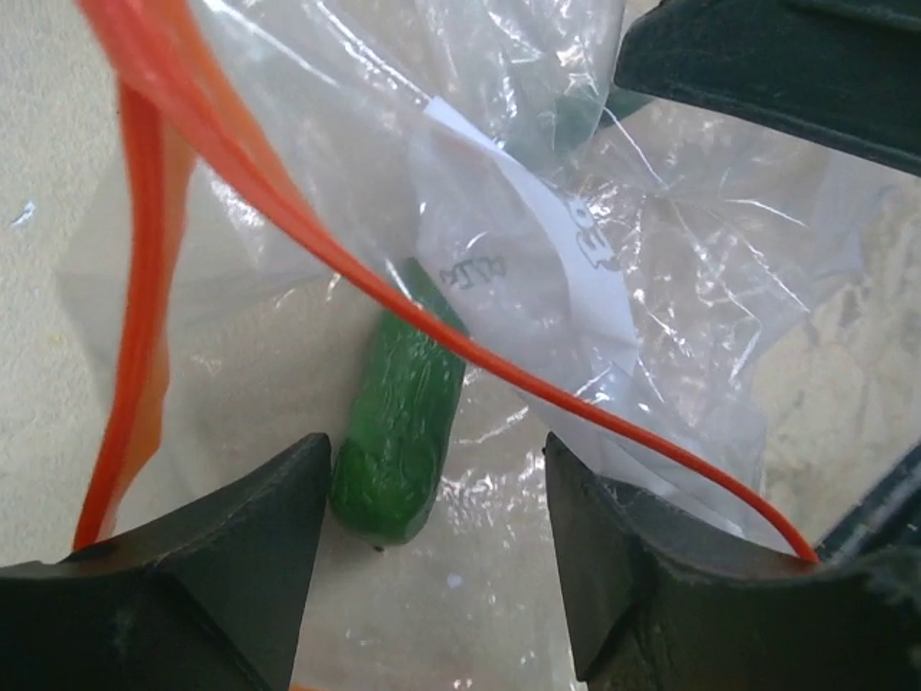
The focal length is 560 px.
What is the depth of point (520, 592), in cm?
19.1
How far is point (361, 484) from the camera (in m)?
0.14
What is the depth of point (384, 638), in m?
0.17
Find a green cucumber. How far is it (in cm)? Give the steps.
Location: (400, 418)
Edge pixels: (367, 540), (428, 337)
Apparent size = √((428 - 367)² + (540 - 337)²) = 212 px
True size ≈ 5.6 cm
Distance = focal length · true size / apparent size = 560 · 5.6 / 212 = 14.8 cm
